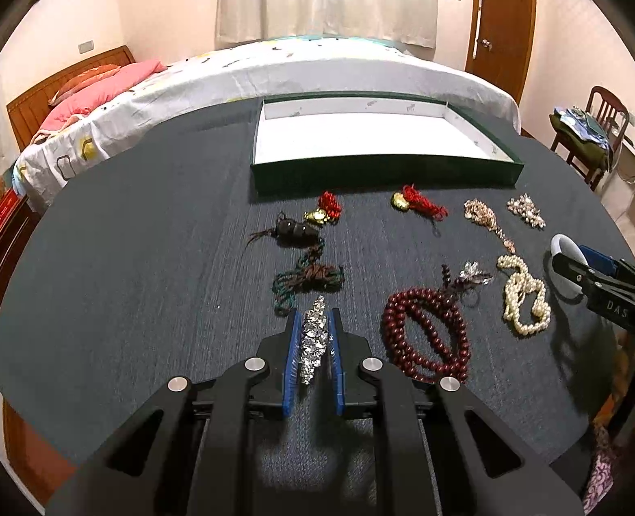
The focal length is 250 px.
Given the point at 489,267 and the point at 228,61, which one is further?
the point at 228,61

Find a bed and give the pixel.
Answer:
(274, 74)

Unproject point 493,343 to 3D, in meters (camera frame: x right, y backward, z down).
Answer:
(0.120, -0.133, 0.059)

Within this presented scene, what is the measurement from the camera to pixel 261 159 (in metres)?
0.261

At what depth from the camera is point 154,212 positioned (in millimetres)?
219

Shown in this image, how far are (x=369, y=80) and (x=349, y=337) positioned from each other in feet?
2.003

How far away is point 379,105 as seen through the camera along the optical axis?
1.147 ft

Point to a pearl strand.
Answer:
(522,297)

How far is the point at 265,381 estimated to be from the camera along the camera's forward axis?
7.3cm

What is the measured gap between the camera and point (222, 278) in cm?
17.1

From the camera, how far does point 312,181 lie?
0.716 feet

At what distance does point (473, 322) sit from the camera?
0.475 feet

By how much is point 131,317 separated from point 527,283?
12.38 inches

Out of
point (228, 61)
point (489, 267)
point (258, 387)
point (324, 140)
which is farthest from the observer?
point (228, 61)

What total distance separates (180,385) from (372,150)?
29.4 cm

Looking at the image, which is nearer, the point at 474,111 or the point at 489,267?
the point at 489,267

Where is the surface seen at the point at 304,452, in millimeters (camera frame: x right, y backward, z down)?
(-6, -102, 102)

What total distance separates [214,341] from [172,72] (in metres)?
1.217

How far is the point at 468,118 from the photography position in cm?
30.5
